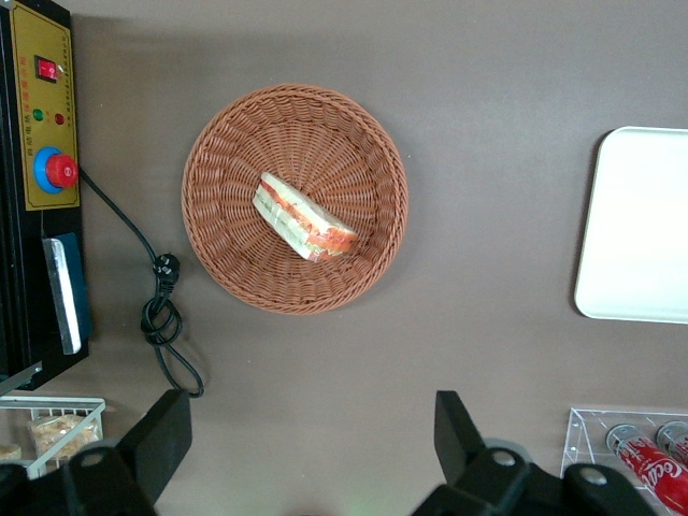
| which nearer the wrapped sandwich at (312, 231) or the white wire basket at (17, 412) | wrapped sandwich |
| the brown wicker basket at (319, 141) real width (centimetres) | 29 |
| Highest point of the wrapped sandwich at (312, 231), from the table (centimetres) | 12 |
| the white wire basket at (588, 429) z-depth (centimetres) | 64 |
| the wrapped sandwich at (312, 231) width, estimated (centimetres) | 6 |
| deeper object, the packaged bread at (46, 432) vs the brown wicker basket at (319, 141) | packaged bread |
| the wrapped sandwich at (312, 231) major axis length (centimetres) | 14 |
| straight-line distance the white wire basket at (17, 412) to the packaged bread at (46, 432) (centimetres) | 7 |
